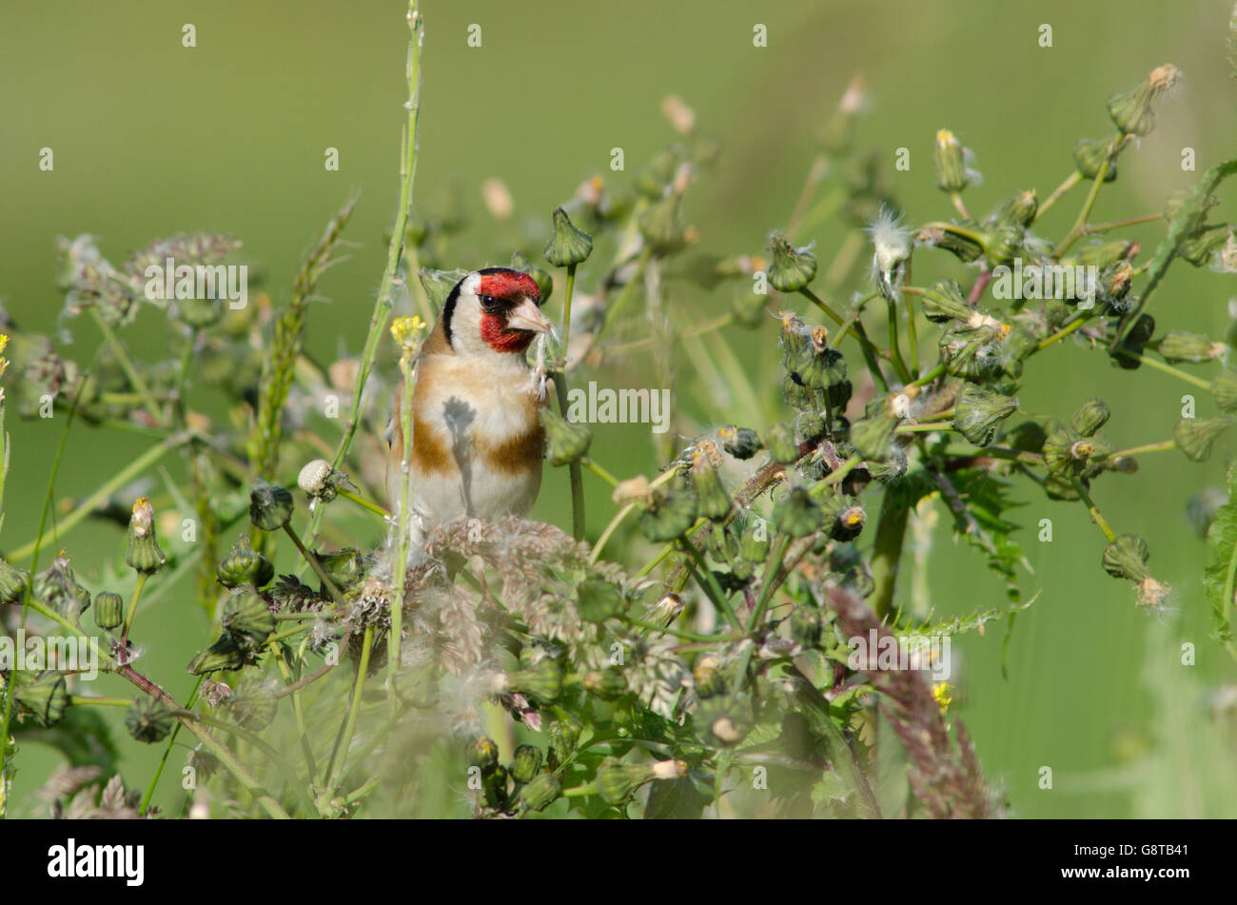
How much distance lies between the green thistle stem at (353,710) and the green leaf at (990,523), point to point?
1) 181 mm 2) 359 mm 3) 91 mm 4) 712 mm
1
depth of the green thistle stem at (353,710)
1) 310 mm 2) 141 mm 3) 209 mm 4) 460 mm
4
